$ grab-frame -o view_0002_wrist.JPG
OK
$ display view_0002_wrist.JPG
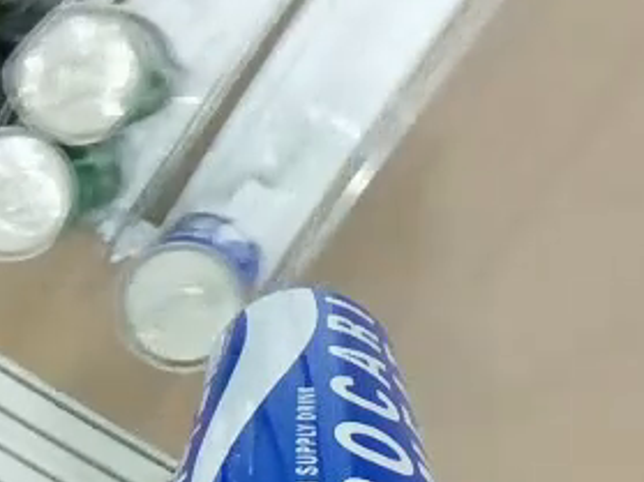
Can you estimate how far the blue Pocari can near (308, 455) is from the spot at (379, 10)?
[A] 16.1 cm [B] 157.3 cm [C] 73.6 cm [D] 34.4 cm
[D]

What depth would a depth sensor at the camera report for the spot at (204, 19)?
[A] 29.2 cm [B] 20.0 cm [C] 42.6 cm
[C]

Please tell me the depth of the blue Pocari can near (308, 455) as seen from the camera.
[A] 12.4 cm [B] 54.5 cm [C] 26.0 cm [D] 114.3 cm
[A]

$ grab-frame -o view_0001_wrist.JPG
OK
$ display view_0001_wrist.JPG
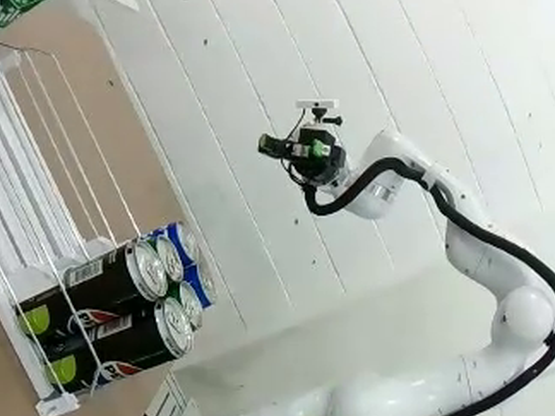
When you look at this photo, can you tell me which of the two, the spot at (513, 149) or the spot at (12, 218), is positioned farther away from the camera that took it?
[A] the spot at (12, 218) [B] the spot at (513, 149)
[B]

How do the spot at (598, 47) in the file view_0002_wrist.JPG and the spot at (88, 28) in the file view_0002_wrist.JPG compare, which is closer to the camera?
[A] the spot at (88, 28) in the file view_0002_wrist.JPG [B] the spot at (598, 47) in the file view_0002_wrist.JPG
[A]

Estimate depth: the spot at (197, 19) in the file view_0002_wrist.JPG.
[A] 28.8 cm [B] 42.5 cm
[B]

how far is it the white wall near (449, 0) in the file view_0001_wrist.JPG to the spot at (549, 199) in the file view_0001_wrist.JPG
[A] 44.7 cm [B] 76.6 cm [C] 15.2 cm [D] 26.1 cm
[B]

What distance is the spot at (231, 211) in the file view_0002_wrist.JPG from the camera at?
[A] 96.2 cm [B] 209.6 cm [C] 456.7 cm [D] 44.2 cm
[D]

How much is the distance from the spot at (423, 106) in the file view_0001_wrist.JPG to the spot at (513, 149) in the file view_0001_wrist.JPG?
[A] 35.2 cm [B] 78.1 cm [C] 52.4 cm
[A]

